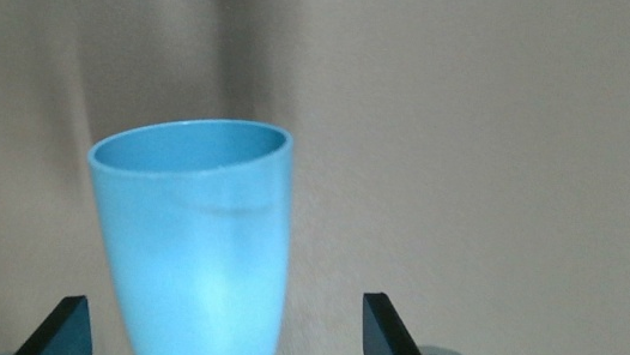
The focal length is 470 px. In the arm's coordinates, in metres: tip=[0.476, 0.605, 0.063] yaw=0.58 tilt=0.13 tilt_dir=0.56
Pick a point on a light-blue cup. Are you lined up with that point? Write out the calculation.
Light-blue cup: at (192, 194)
Going straight down, the gripper lands at: (227, 302)
Gap right in the image ~ -0.012 m
Gap up in the image ~ 0.046 m
Image right, in the arm's axes = (cos(yaw), sin(yaw)) = (cos(0.58), sin(0.58)) = (0.836, 0.548)
Image up, in the arm's axes = (-sin(yaw), cos(yaw)) = (-0.548, 0.836)
Move = gap right * image right + gap up * image up = -0.012 * (0.836, 0.548) + 0.046 * (-0.548, 0.836) = (-0.035, 0.032) m
Target = tip + move = (0.476, 0.605) + (-0.035, 0.032) = (0.441, 0.637) m
Distance to move = sqrt((-0.035)**2 + 0.032**2) = 0.047 m
Lined up (within 0.02 m)? 0.047 >= 0.02, so no
